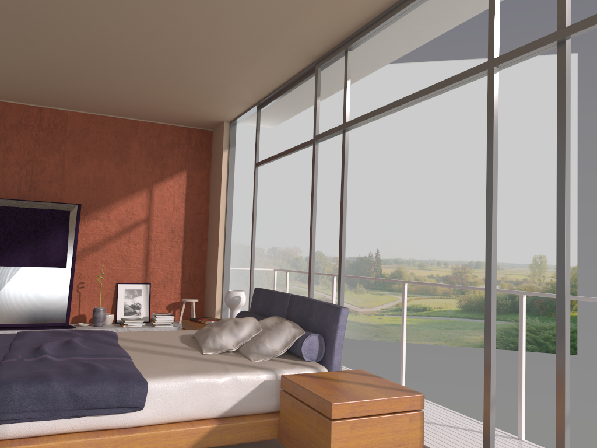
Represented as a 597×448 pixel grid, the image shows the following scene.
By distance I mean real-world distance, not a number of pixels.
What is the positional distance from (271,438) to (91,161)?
532 centimetres

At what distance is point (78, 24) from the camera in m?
4.37

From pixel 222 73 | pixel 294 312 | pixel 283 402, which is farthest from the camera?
pixel 222 73

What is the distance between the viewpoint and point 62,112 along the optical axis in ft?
23.0

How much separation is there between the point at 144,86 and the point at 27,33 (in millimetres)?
1500

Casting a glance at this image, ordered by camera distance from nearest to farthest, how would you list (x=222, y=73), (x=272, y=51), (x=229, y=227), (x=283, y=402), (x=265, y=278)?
(x=283, y=402), (x=272, y=51), (x=222, y=73), (x=229, y=227), (x=265, y=278)

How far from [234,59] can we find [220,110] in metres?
1.84

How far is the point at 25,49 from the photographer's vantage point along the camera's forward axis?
4.97 meters

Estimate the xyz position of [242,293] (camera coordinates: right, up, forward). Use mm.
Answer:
(-555, -688, 5152)

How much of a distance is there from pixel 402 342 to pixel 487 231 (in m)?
2.15

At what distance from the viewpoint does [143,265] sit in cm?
736

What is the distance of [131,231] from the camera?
288 inches

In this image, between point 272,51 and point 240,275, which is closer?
point 272,51

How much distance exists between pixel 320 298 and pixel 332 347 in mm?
20723

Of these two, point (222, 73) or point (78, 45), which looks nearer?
point (78, 45)

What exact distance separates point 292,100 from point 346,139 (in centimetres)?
200

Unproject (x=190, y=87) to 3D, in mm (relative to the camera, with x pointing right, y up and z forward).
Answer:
(-1233, 1560, 5925)

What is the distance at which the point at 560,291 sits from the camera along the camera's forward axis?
2.49 metres

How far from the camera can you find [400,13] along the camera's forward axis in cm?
381

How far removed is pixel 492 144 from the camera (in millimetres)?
2886

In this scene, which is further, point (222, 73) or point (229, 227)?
point (229, 227)

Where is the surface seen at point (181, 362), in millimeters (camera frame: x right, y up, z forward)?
(-745, -883, 3297)

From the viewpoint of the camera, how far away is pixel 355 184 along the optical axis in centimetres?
2397
